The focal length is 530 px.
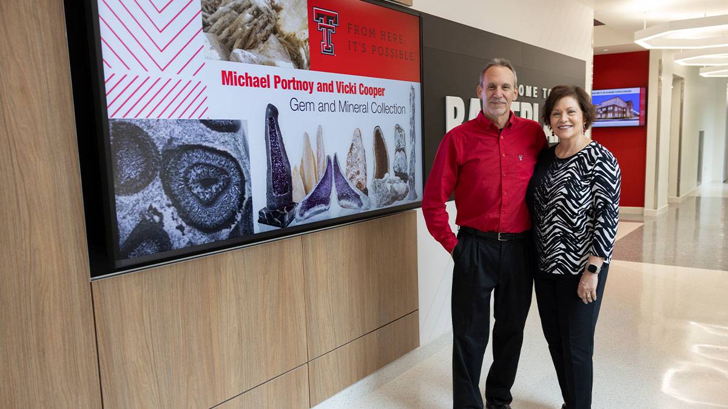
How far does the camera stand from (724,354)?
3600mm

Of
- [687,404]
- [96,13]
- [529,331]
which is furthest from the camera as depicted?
[529,331]

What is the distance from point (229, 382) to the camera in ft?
7.57

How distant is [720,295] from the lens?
193 inches

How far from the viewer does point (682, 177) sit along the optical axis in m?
12.0

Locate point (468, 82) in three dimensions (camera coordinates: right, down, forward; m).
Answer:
(0.76, -0.89, 3.85)

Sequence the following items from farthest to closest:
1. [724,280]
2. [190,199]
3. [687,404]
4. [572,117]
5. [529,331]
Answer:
[724,280] → [529,331] → [687,404] → [572,117] → [190,199]

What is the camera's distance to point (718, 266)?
19.5 ft

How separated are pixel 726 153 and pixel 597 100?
8875mm

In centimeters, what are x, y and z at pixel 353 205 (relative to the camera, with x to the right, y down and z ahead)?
(-6, 0, 289)

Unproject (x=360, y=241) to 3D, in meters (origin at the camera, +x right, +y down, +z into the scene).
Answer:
(-0.02, 0.21, 2.99)

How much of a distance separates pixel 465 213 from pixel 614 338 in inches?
81.3

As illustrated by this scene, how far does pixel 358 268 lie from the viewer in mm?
2986

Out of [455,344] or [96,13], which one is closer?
[96,13]

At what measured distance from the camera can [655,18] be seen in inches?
297

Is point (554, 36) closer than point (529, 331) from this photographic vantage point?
No

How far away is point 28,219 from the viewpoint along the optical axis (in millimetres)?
1673

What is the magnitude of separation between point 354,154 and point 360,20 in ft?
2.37

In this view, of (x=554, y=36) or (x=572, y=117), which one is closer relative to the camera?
(x=572, y=117)

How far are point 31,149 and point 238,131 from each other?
778 millimetres

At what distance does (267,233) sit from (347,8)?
4.17 ft

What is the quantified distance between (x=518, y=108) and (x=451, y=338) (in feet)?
6.62

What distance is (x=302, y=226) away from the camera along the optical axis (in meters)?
2.56
